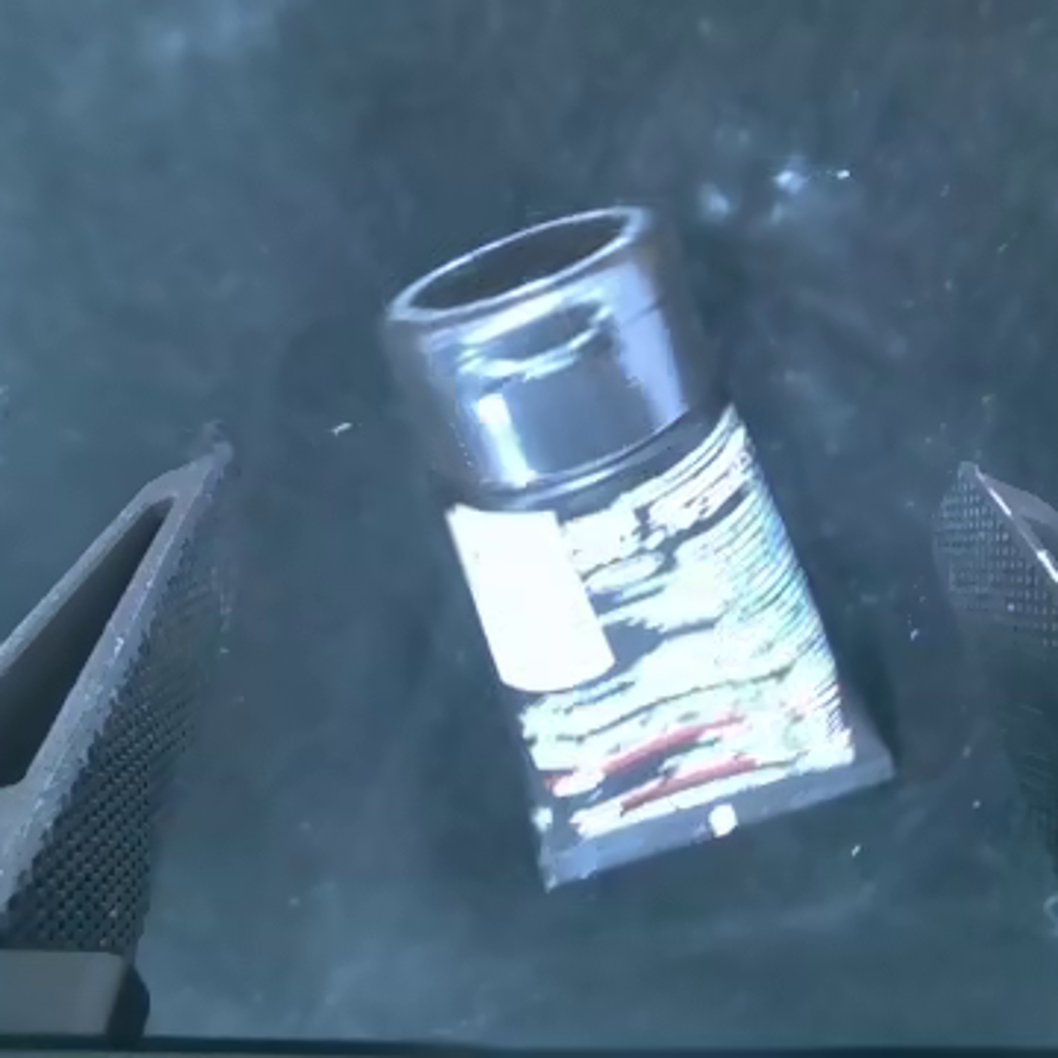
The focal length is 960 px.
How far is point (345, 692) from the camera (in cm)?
19.4
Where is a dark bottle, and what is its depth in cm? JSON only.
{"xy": [692, 730], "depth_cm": 17.4}
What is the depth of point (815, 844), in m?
0.201
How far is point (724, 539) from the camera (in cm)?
14.9
